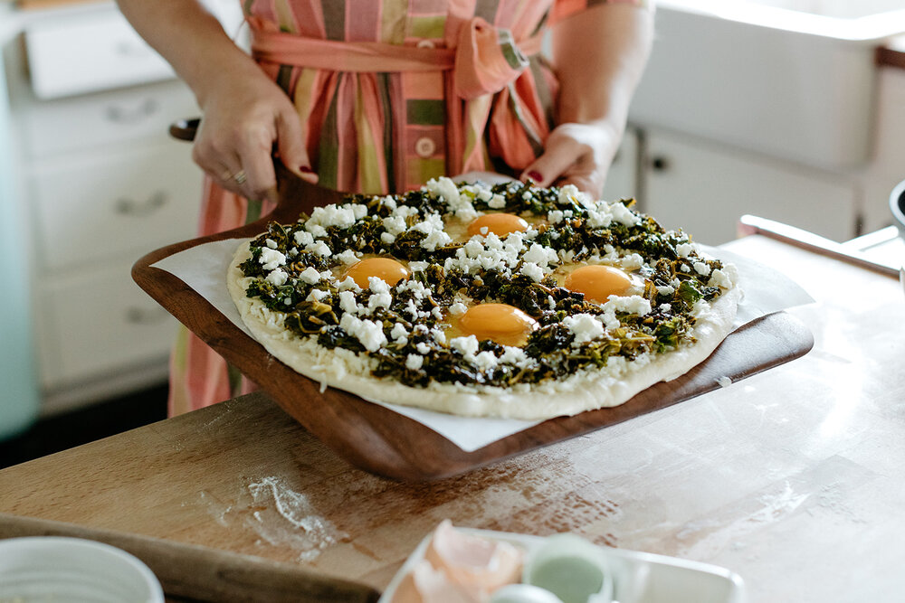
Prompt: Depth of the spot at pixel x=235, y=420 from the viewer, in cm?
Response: 93.3 cm

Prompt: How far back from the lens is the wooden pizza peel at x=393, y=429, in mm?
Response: 828 mm

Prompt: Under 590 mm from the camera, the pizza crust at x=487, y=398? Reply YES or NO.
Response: NO

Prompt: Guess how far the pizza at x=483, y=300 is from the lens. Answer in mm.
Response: 967 mm

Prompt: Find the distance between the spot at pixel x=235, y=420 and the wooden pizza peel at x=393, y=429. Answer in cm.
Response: 14.7 cm

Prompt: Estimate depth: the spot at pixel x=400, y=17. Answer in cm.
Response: 111.3 cm

